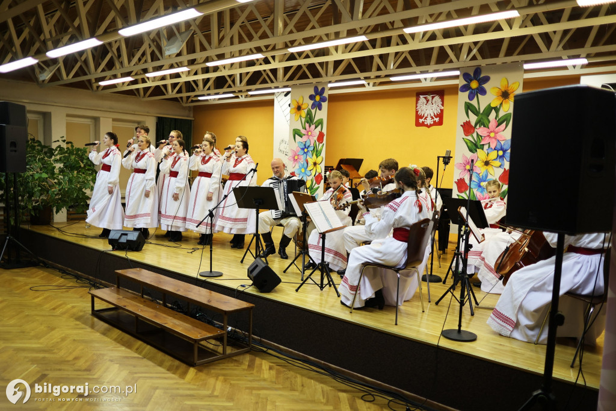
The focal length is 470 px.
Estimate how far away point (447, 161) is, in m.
5.578
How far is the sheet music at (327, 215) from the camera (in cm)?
429.3
